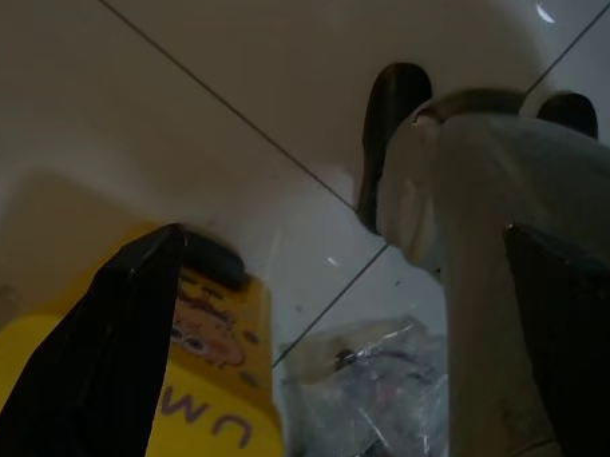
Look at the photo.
the point at (224, 329) depth - 0.491 m
camera-to-point at (609, 357) distance - 0.080 m
more remote of the point at (545, 249) and the point at (130, 225) - the point at (130, 225)
the point at (557, 334) vs the point at (147, 39) nearer - the point at (557, 334)
the point at (91, 19) distance from lens - 0.521 m
3D dist the point at (545, 249) to the point at (609, 357) - 0.024 m
the point at (557, 334)–the point at (130, 225) distance - 0.557 m
